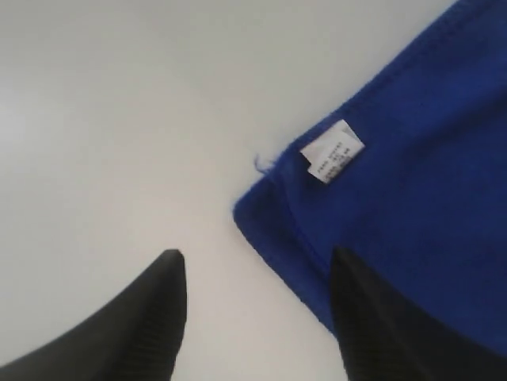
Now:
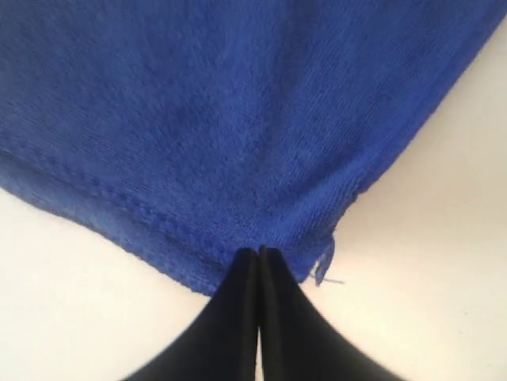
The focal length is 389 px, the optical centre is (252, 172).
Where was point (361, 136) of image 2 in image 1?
out of view
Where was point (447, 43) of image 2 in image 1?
out of view
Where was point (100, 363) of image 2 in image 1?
out of view
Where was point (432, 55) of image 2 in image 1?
out of view
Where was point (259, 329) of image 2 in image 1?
on the gripper
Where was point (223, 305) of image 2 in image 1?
on the gripper
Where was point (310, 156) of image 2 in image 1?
out of view
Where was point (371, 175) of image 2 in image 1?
out of view
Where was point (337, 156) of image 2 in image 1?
out of view
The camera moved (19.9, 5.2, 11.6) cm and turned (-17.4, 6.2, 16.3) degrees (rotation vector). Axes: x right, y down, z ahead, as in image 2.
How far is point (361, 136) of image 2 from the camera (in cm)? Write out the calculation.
In image 1: out of view, so can't triangulate
Depth ~ 13.2 cm
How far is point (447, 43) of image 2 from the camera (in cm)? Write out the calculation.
In image 1: out of view, so can't triangulate
Depth ~ 12.4 cm
